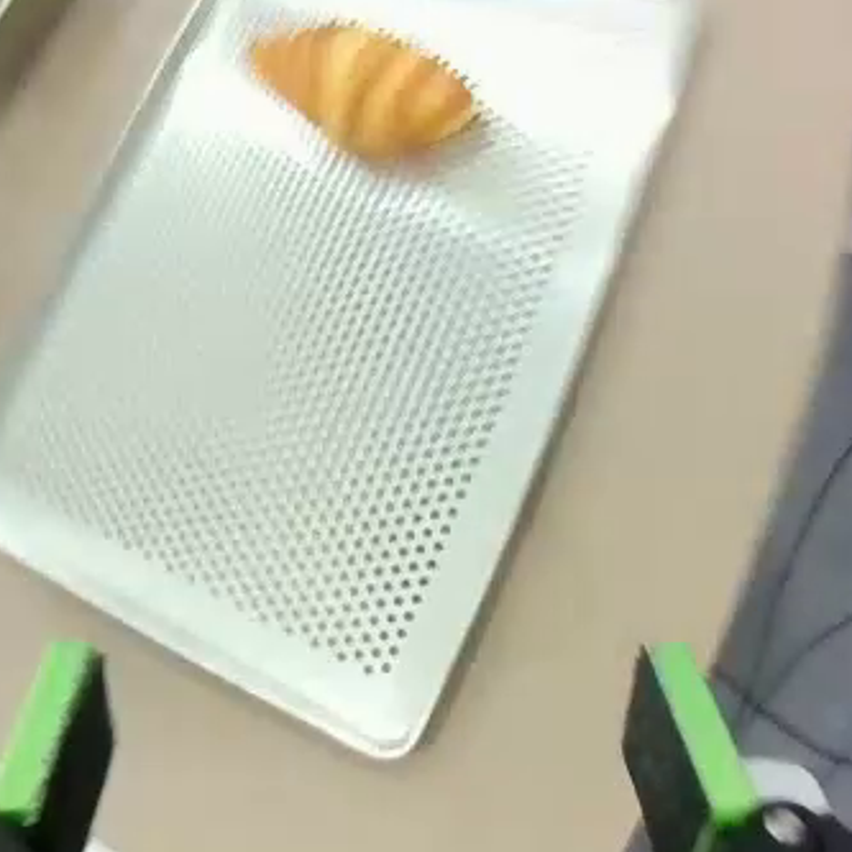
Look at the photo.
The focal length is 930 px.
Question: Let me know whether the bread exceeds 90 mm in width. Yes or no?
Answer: No.

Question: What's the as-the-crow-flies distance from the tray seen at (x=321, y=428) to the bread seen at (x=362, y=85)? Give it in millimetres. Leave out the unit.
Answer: 169

